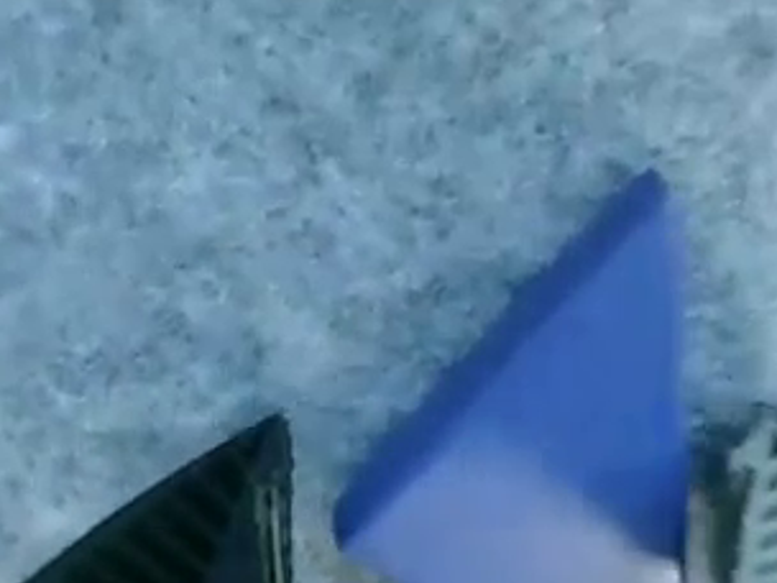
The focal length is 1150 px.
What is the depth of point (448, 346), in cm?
11.3
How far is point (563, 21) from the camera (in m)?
0.10
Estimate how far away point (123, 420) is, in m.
0.12
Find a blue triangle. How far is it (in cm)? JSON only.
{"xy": [543, 412], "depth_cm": 11.0}
